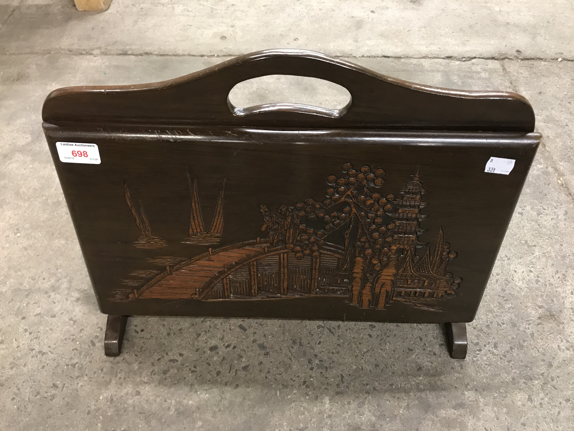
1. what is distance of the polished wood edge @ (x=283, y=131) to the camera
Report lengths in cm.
64.0
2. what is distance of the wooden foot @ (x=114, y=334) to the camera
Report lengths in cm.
80.3
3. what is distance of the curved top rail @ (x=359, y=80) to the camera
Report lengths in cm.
61.2
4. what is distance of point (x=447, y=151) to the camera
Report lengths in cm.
63.7
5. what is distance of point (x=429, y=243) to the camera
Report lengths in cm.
70.8
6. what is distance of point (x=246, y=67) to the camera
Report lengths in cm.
60.7
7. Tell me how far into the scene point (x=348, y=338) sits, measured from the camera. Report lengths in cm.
82.8
